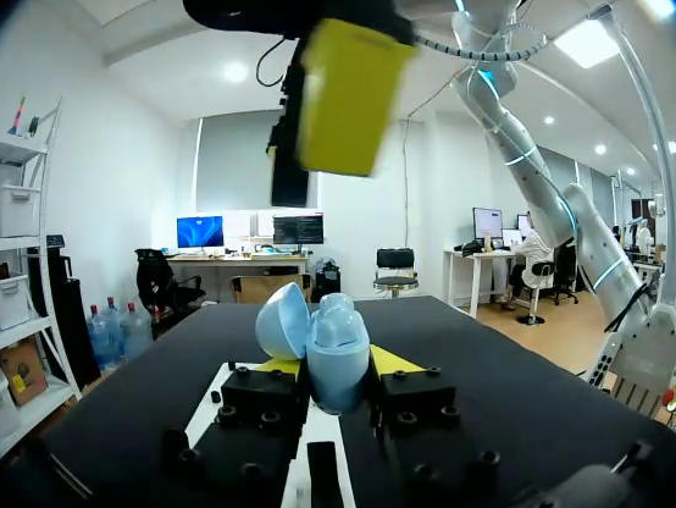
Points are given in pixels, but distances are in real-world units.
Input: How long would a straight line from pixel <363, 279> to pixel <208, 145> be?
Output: Approx. 97.0 in.
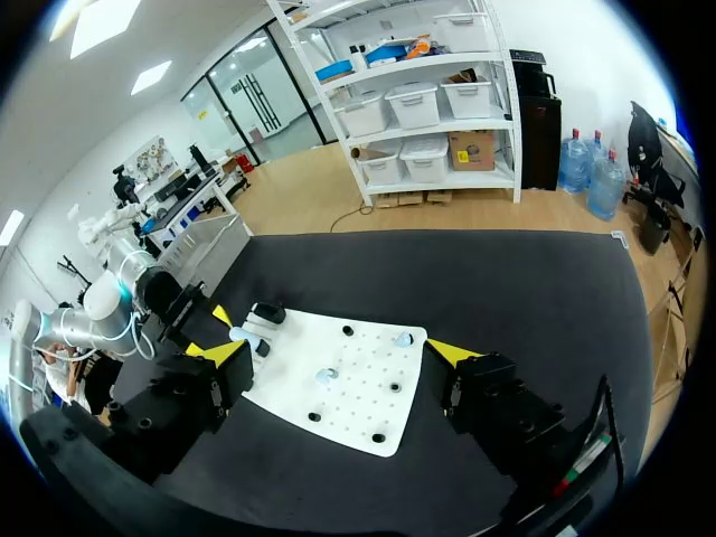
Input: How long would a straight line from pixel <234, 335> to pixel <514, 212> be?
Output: Approx. 64.5 in.
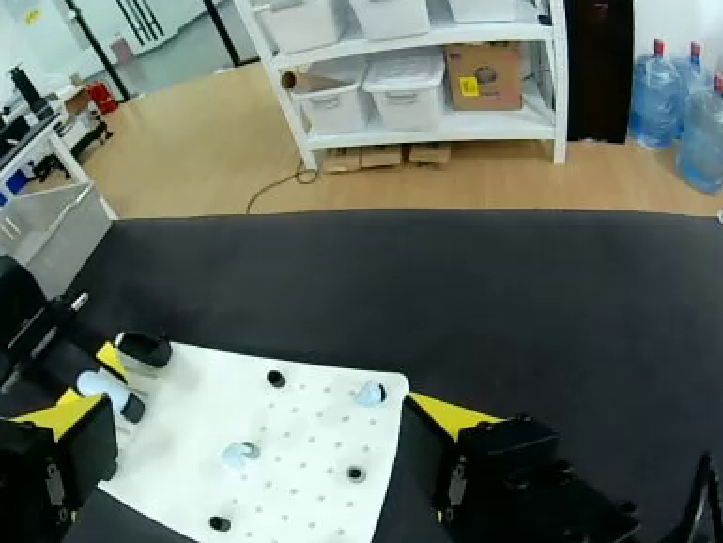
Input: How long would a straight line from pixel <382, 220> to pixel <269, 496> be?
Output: Approx. 10.8 in.
